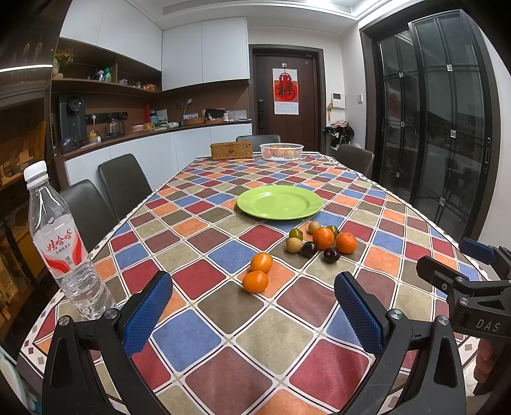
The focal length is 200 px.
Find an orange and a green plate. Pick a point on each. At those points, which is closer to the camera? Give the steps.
Orange: at (323, 238), depth: about 32.1 cm
Green plate: at (268, 202), depth: about 52.3 cm
Comparison: 32.1 < 52.3
Closer to the camera: orange
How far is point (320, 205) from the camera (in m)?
0.464
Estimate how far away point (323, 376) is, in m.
0.142
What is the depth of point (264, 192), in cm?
57.0
